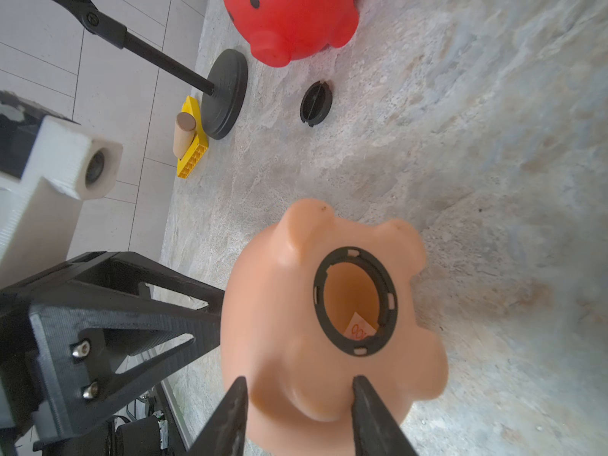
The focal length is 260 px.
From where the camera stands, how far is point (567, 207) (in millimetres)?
120

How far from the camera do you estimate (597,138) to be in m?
0.118

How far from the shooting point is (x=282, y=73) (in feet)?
0.983

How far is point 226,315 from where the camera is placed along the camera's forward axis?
11.9 cm

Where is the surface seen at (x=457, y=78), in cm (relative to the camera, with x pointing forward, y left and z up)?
(16.4, -9.3, 8.5)

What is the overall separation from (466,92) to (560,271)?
10.3 cm

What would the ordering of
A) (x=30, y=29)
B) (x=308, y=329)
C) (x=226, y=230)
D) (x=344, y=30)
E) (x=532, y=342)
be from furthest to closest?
(x=30, y=29) > (x=226, y=230) > (x=344, y=30) > (x=532, y=342) > (x=308, y=329)

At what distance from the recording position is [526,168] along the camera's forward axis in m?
0.133

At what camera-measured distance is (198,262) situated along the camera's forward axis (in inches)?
15.75

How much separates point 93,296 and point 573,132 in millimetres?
236

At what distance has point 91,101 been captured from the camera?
20.07 inches

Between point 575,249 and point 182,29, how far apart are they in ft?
2.431

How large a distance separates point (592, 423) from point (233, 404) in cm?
14.5

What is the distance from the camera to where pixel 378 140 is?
197 mm

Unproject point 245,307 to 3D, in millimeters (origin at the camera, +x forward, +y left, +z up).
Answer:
(109, 26, -32)

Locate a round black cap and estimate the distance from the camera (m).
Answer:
(315, 103), 0.244 m

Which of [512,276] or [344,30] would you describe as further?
[344,30]

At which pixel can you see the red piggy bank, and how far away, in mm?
(293, 27), 199 mm

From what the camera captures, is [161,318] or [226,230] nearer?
[161,318]

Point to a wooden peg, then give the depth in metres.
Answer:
(184, 134), 0.412 metres
